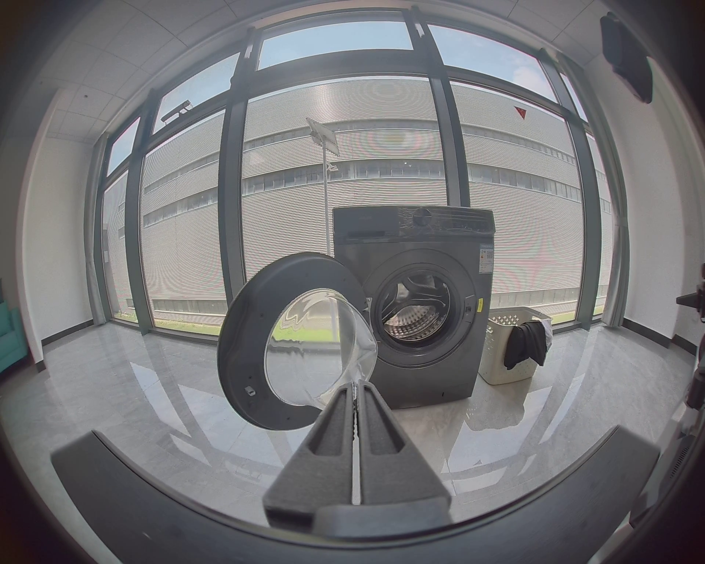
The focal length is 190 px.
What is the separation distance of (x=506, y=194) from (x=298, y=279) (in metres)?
1.464

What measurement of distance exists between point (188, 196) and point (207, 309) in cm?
95.5

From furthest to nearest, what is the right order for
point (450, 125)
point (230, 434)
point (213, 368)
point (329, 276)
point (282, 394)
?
point (213, 368) → point (450, 125) → point (230, 434) → point (329, 276) → point (282, 394)

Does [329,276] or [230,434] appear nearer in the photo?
[329,276]

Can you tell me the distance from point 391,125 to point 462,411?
165.5 cm

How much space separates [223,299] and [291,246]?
28.05 inches

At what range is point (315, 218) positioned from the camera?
1183mm

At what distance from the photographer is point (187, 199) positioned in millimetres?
1179

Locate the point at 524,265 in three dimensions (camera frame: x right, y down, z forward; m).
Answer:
(1.259, -0.116, 1.102)

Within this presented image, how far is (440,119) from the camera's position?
3.108ft

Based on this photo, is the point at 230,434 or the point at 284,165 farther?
the point at 284,165

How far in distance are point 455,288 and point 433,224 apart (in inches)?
9.48

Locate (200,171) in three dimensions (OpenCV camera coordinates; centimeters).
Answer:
(-118.9, -86.5, 112.3)

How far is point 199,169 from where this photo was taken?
112.1 centimetres

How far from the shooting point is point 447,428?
605 millimetres

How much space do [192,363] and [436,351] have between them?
1.561 metres

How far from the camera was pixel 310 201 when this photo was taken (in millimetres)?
1167

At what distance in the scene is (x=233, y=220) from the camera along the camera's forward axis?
1150mm

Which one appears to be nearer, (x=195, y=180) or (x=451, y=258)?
(x=451, y=258)

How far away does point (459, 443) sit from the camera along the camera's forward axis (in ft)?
1.703

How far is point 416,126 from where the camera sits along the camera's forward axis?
1006 mm

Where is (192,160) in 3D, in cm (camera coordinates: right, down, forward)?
(-131.1, -99.9, 111.6)

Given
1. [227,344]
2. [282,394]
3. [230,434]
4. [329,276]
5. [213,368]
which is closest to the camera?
[227,344]
